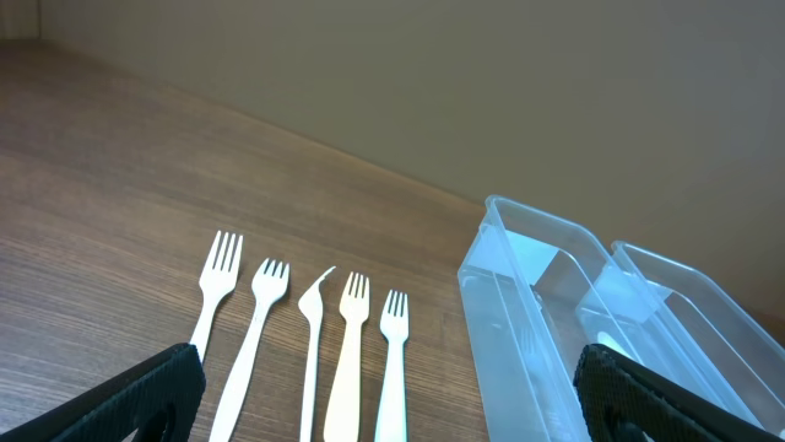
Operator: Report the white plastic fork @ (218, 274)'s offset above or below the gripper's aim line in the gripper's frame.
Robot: 108 mm down
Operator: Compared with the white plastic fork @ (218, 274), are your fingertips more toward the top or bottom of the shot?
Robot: bottom
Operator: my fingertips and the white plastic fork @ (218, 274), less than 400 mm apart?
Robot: yes
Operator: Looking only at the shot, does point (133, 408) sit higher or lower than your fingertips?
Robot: lower
